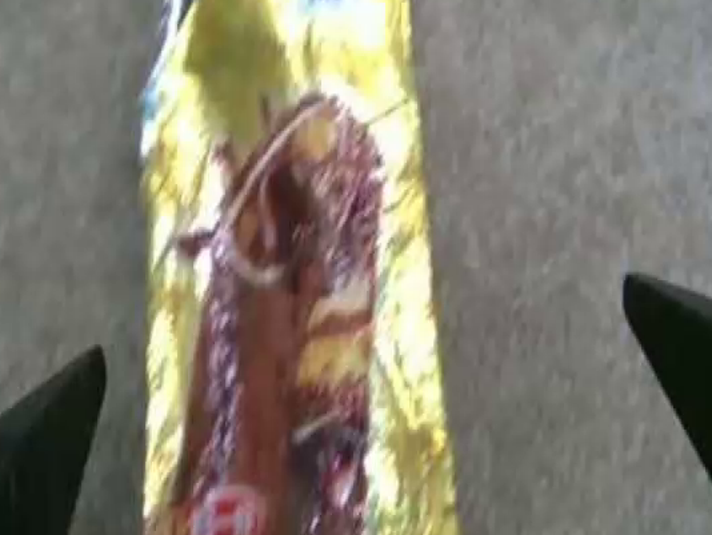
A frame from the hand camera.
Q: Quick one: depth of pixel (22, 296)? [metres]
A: 0.131 m
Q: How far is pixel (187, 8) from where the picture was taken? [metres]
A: 0.145 m
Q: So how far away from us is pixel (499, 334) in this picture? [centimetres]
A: 16.7 cm
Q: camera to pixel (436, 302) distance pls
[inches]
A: 6.4 in
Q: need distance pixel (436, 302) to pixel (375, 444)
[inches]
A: 1.4 in
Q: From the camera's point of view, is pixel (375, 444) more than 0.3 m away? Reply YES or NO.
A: NO
